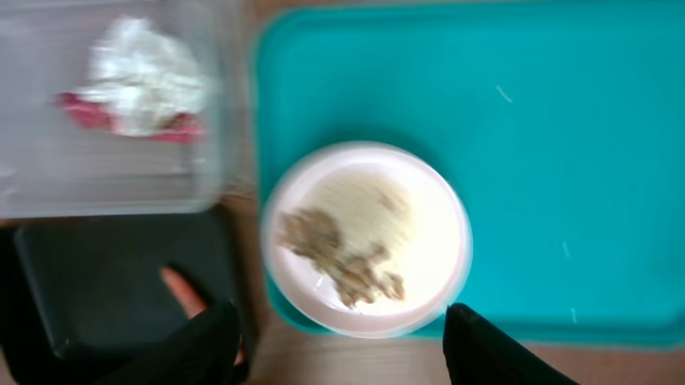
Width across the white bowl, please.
Approx. 7.7 inches
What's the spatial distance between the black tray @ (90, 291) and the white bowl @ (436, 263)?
Approx. 14.8 inches
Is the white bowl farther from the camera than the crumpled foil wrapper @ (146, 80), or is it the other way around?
The white bowl
